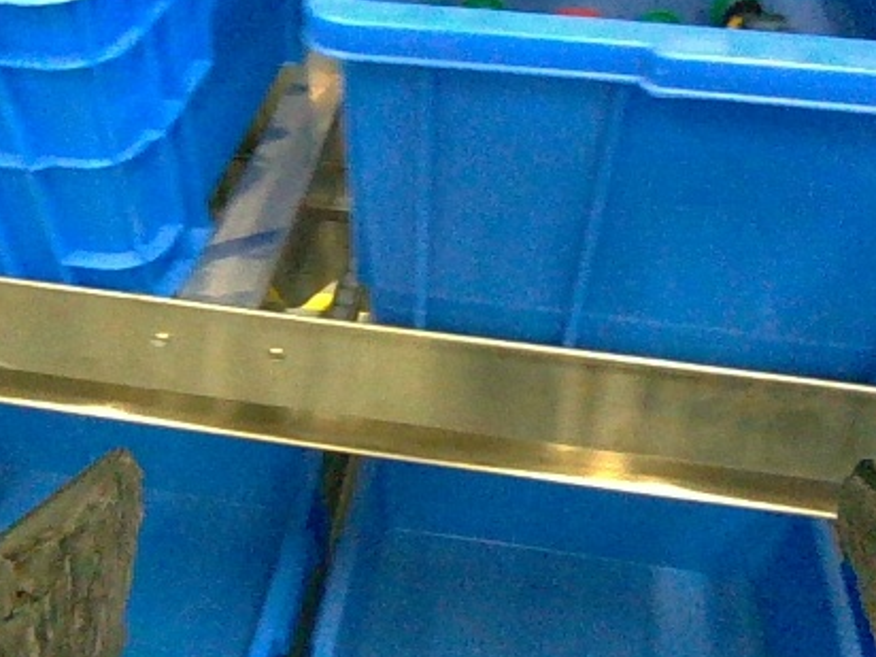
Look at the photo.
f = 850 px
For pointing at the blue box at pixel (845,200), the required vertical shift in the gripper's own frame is down.
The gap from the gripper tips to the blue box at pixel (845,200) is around 0.260 metres.
